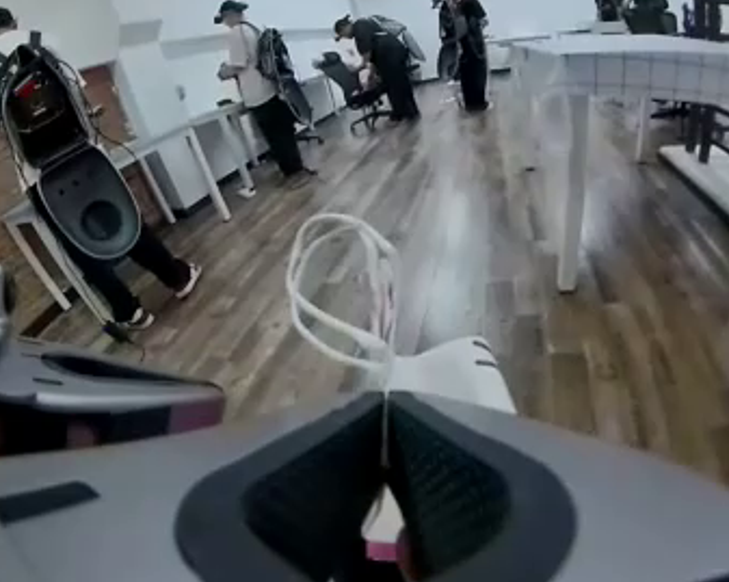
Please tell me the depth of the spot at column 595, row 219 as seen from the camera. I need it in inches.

approximately 48.6 in

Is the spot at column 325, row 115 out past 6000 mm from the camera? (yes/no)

no

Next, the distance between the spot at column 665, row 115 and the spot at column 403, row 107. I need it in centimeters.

approximately 271.3 cm

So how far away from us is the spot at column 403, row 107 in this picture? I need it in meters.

approximately 3.430 m

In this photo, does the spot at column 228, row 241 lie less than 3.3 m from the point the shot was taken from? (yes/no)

yes

